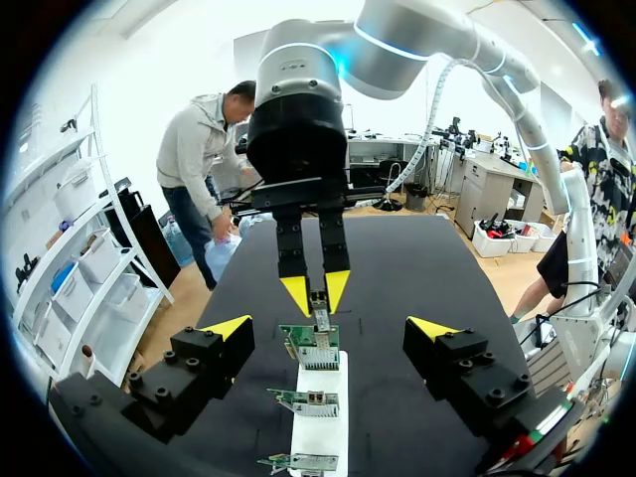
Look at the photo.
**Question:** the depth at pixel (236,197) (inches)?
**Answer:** Somewhere near 81.5 inches.

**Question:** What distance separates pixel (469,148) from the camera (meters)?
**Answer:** The camera is 1.553 meters from pixel (469,148).

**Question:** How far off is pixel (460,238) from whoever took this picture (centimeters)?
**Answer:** Roughly 54.9 centimeters from the viewpoint.

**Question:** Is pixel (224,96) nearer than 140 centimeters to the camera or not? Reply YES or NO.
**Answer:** YES

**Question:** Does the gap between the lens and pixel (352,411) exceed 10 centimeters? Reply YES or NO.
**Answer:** YES

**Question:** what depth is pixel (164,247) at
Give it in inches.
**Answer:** It's 56.4 inches away.

